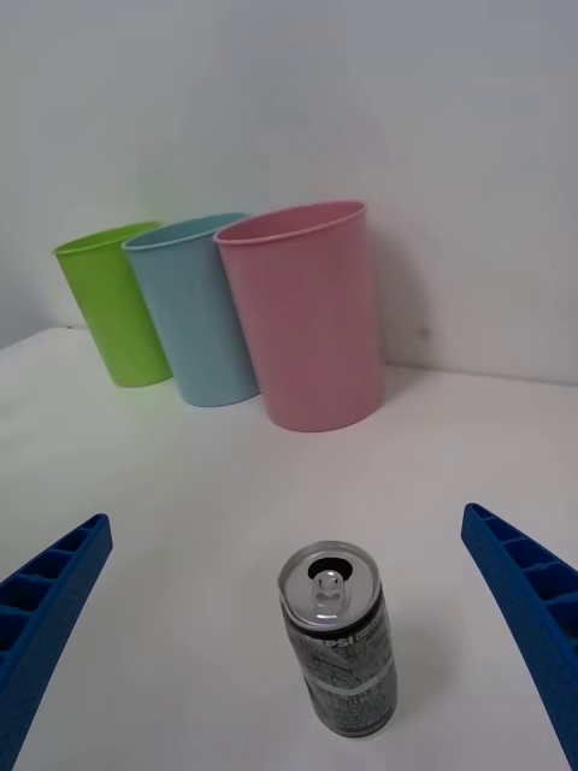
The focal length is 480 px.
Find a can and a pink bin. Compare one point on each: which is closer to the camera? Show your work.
Can: at (334, 608), depth ≈ 22.6 cm
Pink bin: at (304, 298), depth ≈ 45.7 cm
Depths: 22.6 < 45.7
Closer to the camera: can
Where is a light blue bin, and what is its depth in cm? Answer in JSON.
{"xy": [183, 282], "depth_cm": 54.6}
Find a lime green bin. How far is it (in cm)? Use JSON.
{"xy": [101, 280], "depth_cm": 65.7}
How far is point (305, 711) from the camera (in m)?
0.281
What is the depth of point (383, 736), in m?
0.261
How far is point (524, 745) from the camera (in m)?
0.245
